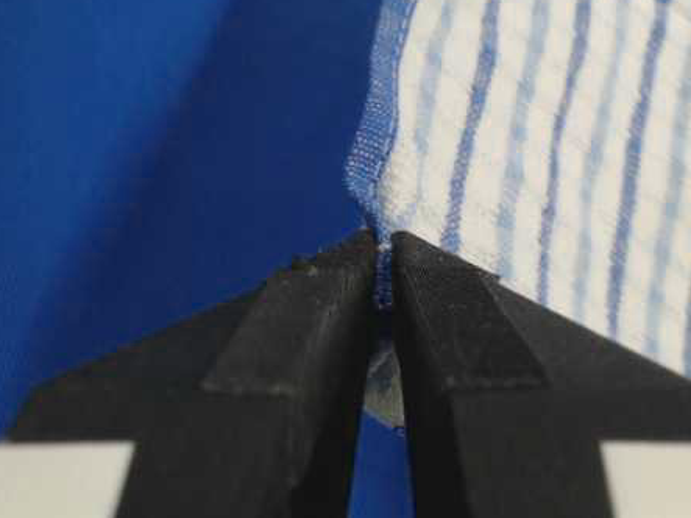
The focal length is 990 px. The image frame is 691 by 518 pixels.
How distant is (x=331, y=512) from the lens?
0.405 feet

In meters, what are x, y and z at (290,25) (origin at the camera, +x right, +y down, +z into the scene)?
(-0.016, -0.068, 0.287)

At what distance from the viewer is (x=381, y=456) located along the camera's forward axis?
0.25m

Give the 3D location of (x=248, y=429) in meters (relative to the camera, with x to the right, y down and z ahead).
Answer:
(-0.009, 0.015, 0.090)

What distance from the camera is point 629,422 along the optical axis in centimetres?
8.8

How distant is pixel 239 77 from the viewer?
0.926ft

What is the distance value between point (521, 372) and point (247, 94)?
197 mm

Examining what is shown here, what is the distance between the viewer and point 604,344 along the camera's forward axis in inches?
4.09

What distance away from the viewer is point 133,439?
8.8cm

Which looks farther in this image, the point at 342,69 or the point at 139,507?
the point at 342,69

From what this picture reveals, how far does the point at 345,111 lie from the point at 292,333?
17.6 cm

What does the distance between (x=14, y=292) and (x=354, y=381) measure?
0.15 meters

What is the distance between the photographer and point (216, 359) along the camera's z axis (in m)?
0.10

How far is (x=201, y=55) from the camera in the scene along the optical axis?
0.28 m

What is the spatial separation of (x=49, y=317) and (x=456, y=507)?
0.19m

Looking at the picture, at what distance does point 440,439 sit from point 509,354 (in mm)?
12

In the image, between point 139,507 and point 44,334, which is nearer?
point 139,507

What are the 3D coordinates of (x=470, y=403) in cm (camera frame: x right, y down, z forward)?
(1.1, 1.3, 9.1)

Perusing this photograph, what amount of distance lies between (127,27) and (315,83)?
0.197 ft

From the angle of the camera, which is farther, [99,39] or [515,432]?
[99,39]

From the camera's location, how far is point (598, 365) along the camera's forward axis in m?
0.10
